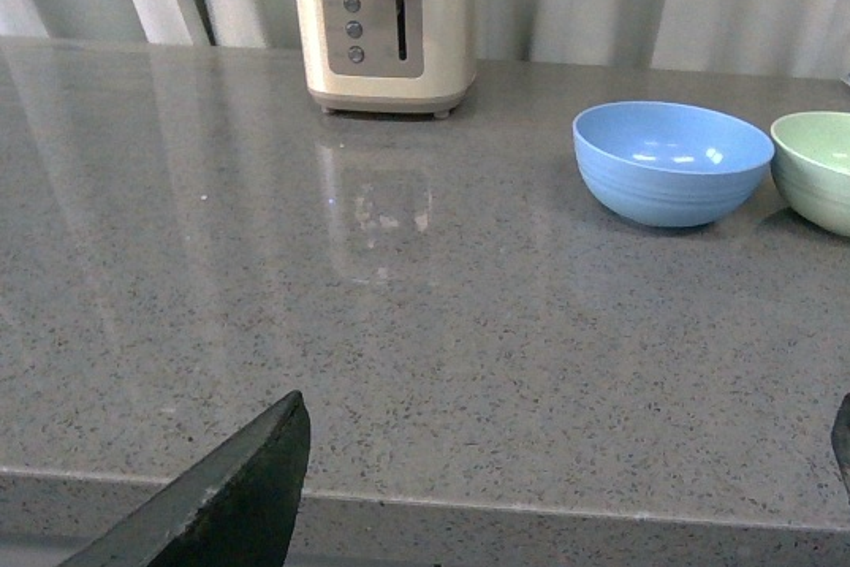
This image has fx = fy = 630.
Prompt: In this image, how far are the gripper's fingertips from the blue bowl at (656,175)? Answer in centimetres. Answer in JSON.
Response: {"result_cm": 29.1}

